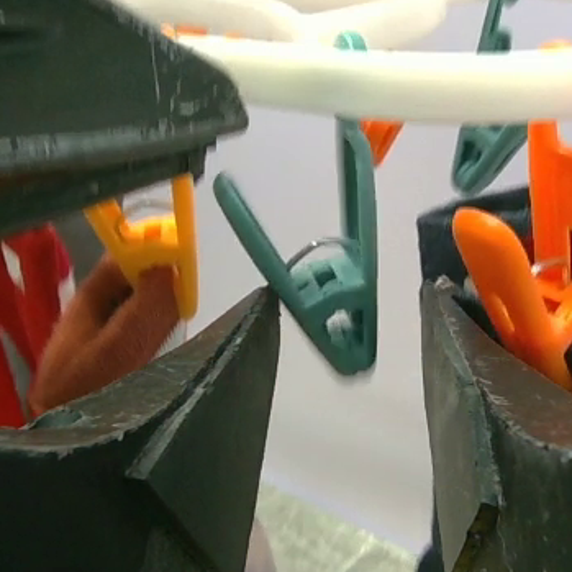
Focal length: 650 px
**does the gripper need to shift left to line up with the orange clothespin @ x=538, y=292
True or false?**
False

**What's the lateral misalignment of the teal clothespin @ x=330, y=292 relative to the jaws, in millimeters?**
3 mm left

